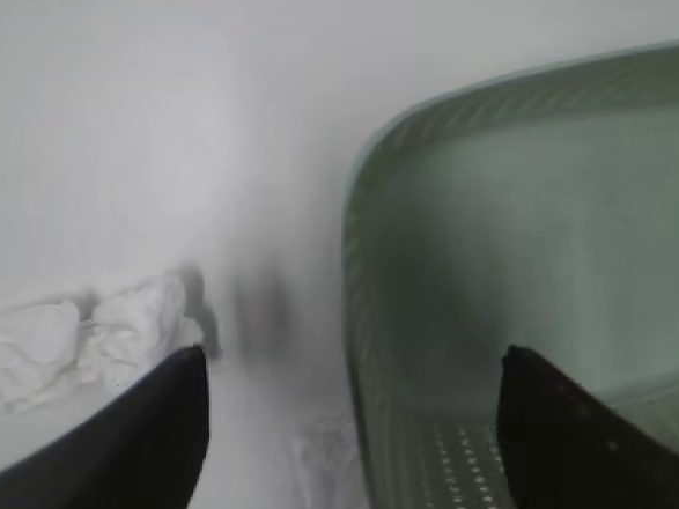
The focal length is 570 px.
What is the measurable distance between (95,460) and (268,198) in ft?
0.519

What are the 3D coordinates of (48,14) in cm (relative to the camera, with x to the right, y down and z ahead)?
(-10.8, -8.9, 21.0)

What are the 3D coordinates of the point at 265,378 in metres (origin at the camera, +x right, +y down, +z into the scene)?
(-0.031, 0.052, 0.237)

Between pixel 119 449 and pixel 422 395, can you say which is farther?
pixel 422 395

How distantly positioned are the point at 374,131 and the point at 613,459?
0.171m

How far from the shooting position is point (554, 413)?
92 millimetres

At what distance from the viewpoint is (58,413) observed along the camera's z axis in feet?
0.757

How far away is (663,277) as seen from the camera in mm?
247

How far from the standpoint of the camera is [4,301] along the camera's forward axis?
0.732 ft

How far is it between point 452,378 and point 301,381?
0.064 metres

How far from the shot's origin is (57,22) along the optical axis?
0.211m

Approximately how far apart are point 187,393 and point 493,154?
16.9 centimetres

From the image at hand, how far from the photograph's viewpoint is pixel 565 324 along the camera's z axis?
24.5 centimetres

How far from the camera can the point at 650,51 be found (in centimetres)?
22.7

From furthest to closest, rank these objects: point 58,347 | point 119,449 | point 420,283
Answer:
point 420,283 > point 58,347 > point 119,449

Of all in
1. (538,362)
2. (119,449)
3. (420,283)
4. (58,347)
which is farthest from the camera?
(420,283)

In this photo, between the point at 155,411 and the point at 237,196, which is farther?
the point at 237,196

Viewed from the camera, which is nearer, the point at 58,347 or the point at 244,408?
the point at 58,347

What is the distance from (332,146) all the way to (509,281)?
93 millimetres

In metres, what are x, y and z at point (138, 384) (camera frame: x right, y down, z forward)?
(-0.035, 0.023, 0.101)

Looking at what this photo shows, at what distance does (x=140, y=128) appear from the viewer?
0.719 ft

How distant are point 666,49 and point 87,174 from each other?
9.19 inches

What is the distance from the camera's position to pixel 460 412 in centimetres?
24.4
